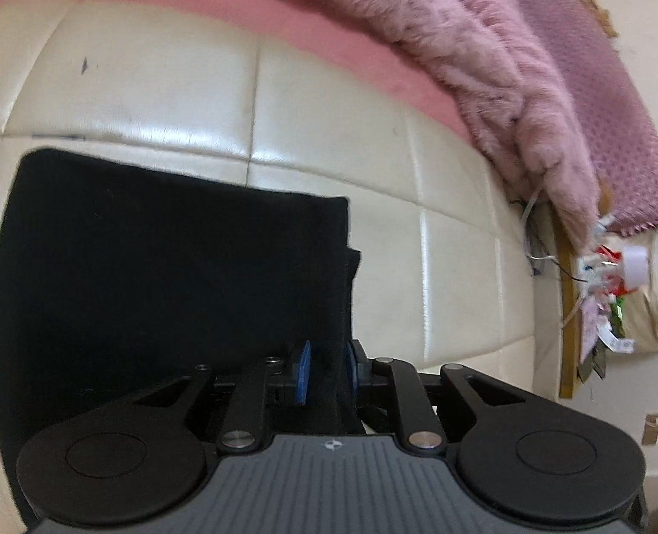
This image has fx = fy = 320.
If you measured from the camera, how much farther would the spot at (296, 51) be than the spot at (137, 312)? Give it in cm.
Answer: 12.9 cm.
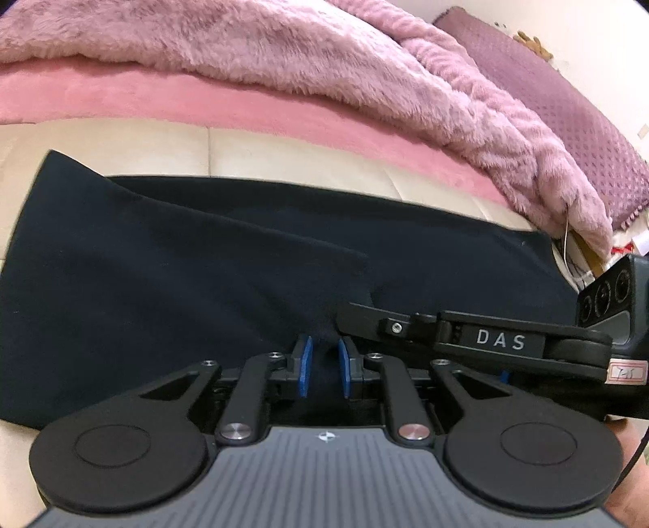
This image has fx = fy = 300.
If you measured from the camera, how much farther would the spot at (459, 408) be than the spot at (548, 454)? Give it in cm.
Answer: 2.5 cm.
